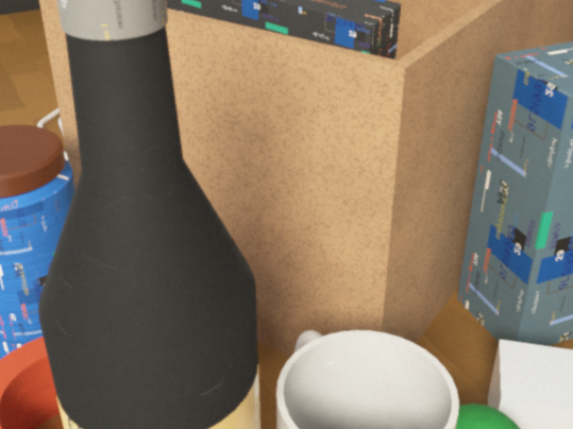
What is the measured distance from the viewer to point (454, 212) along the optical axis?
493mm

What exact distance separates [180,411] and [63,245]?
0.067 metres

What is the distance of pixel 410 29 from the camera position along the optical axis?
0.749 meters

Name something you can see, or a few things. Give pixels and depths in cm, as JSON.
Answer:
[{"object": "cube", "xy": [543, 398], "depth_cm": 40.4}, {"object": "mug", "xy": [364, 402], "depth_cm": 39.0}, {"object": "jar", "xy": [7, 223], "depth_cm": 42.0}]

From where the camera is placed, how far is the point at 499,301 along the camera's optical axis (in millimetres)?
498

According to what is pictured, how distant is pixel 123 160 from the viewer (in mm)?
217

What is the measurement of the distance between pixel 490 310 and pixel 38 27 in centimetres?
81.7

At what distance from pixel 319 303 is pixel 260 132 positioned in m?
0.114

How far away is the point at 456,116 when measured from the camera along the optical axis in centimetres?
43.5

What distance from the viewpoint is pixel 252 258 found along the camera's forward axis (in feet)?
1.557

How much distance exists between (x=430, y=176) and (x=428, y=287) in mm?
98

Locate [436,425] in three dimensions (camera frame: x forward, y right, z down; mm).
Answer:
(358, 72, 102)

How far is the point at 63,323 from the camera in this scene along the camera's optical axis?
0.779 ft

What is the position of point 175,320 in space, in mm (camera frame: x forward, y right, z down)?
(232, -35, 33)

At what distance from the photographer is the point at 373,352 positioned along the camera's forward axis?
1.212 ft
